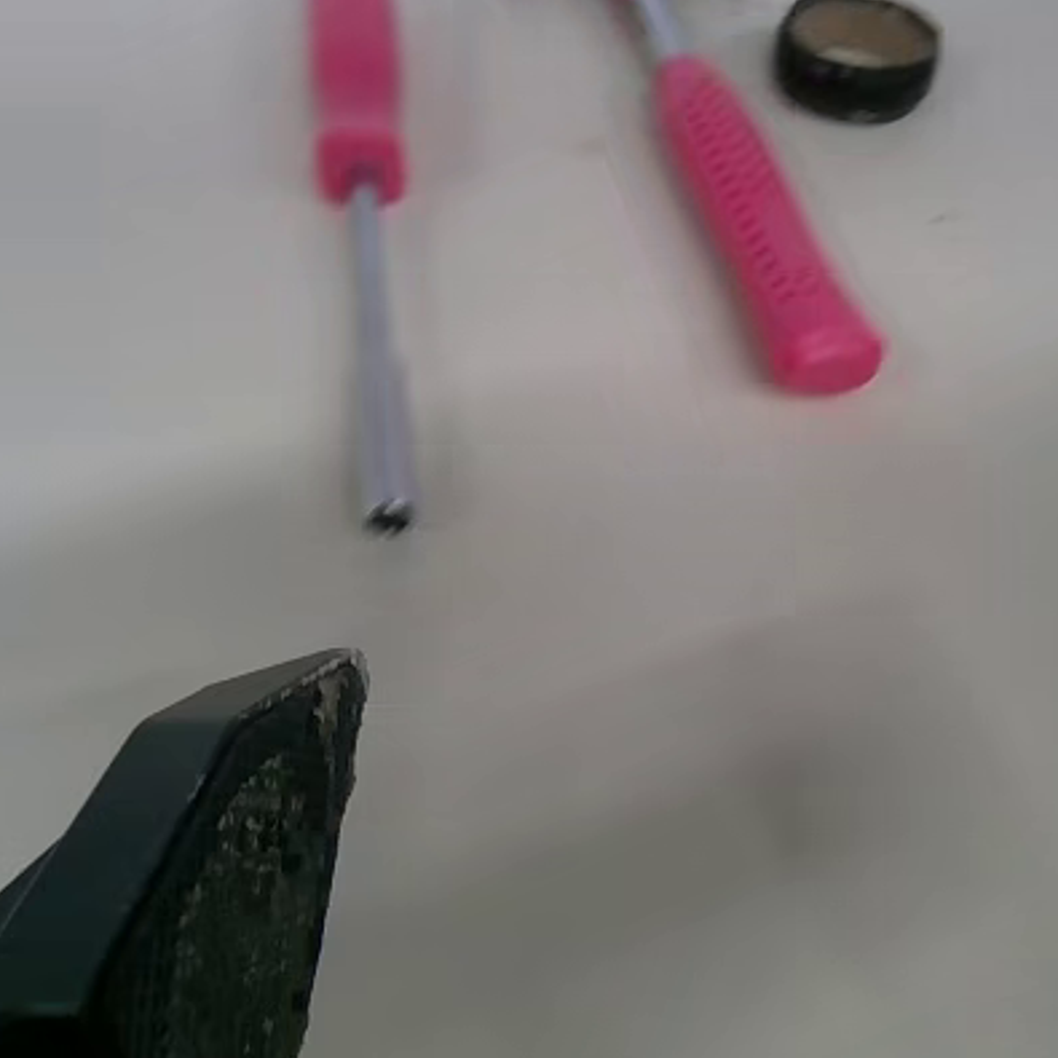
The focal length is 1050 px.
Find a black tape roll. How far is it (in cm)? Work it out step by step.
Position in the image: (853, 57)
Endpoints: (778, 45), (934, 71)
Size in the image = √((934 - 778)² + (71 - 45)²) = 158 px
True size ≈ 3.5 cm
Depth = focal length · true size / size in the image = 1050 · 3.5 / 158 = 23.3 cm
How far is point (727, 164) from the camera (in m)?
0.20
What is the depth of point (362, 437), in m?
0.17
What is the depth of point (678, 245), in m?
0.20
